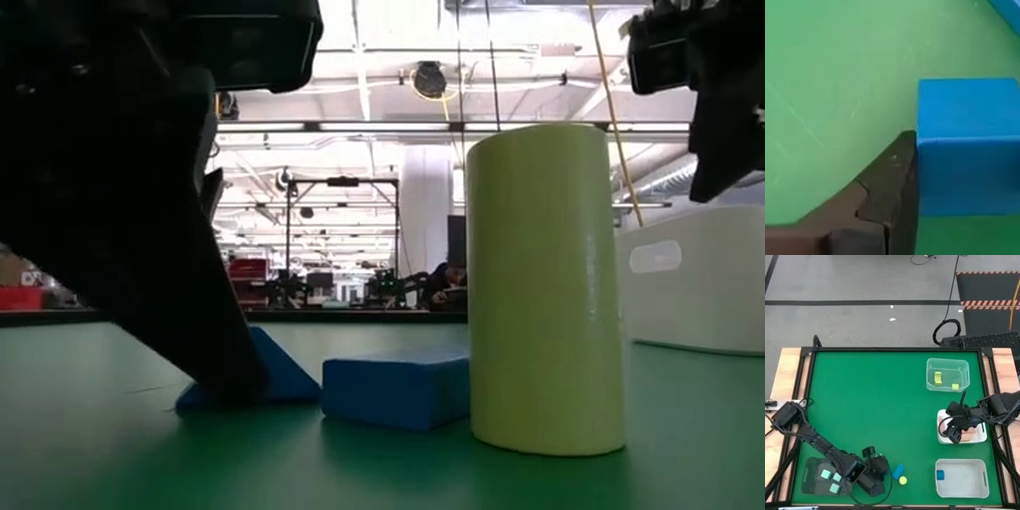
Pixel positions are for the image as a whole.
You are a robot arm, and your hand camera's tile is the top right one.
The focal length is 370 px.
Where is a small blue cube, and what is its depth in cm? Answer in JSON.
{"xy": [974, 143], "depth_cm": 9.6}
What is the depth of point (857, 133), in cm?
11.2
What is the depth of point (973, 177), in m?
0.102
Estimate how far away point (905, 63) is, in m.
0.117
